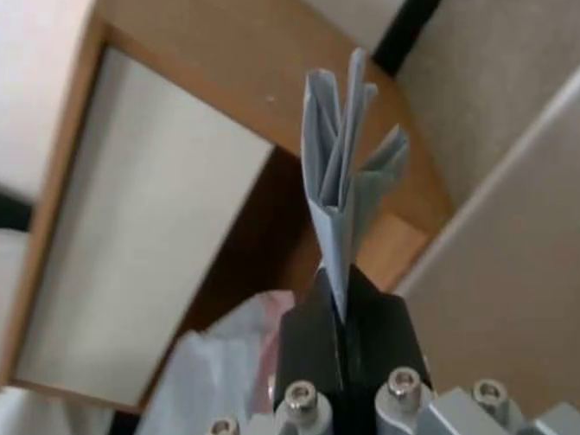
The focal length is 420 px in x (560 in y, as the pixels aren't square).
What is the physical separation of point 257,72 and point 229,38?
3.6cm

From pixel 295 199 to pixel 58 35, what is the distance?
40.7 cm

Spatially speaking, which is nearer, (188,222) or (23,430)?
(188,222)

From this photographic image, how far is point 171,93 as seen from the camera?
1.090ft

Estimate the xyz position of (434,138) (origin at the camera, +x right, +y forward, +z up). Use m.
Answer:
(0.202, 0.579, 0.082)

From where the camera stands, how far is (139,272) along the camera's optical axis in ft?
1.38

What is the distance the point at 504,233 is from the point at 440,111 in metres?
0.43

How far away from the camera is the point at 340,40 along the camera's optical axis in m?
0.61

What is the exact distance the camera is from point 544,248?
0.640ft

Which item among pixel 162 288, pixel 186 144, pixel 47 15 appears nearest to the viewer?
pixel 186 144

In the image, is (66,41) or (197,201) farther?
(66,41)

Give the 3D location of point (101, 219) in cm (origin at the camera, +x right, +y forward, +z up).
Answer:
(-16.6, 37.9, -0.1)

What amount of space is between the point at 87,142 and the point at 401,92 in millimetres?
474

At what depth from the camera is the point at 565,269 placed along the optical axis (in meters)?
0.20

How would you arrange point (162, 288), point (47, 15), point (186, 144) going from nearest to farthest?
point (186, 144)
point (162, 288)
point (47, 15)

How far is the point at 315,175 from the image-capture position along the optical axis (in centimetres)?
11.5

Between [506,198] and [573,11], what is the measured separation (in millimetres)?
381

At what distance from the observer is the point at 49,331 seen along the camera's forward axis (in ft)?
1.47

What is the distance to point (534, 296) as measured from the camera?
0.21m

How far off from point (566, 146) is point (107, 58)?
0.29 meters

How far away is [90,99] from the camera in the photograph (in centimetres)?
31.8

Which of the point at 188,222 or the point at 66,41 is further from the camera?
the point at 66,41

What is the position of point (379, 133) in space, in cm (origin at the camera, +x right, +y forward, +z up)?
(11.1, 52.2, 7.8)
